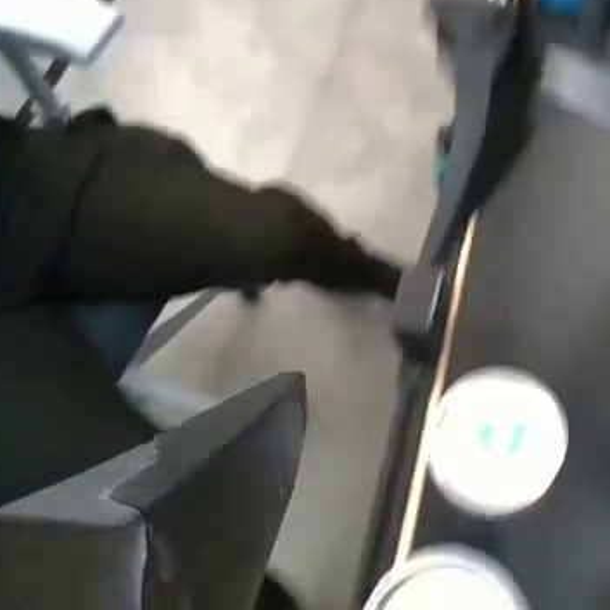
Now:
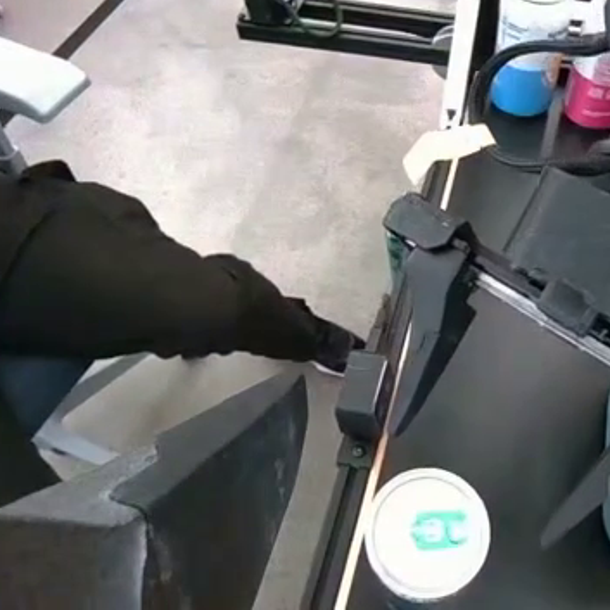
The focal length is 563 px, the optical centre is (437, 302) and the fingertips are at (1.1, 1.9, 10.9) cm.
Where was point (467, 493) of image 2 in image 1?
[538, 391]
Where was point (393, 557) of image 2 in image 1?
[457, 472]
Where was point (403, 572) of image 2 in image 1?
[470, 489]
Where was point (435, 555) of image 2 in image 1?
[506, 465]
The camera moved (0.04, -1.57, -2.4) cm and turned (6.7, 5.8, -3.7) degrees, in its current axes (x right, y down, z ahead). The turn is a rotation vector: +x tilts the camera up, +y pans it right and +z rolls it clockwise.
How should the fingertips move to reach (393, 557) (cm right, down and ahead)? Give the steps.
In image 1: (457, 472)
Lens distortion: small, but the shift is too small to rely on once the turn is undone
Estimated depth ≈ 22.8 cm
Right of the camera = (x - centre x) × depth / focal length = (393 - 437) × 22.8 / 563 = -1.8 cm
Down from the camera = (y - centre y) × depth / focal length = (557 - 302) × 22.8 / 563 = 10.3 cm
From the fingertips = (right, down, depth) - fingertips = (-1.8, 10.3, 22.8) - (1.1, 1.9, 10.9) = (-2.9, 8.4, 11.9) cm
Would the fingertips close on that exact spot? no
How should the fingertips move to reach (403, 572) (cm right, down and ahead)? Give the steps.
In image 1: (470, 489)
Lens distortion: small, but the shift is too small to rely on once the turn is undone
Estimated depth ≈ 22.5 cm
Right of the camera = (x - centre x) × depth / focal length = (403 - 437) × 22.5 / 563 = -1.4 cm
Down from the camera = (y - centre y) × depth / focal length = (572 - 302) × 22.5 / 563 = 10.8 cm
From the fingertips = (right, down, depth) - fingertips = (-1.4, 10.8, 22.5) - (1.1, 1.9, 10.9) = (-2.5, 8.9, 11.6) cm
Would the fingertips close on that exact spot? no
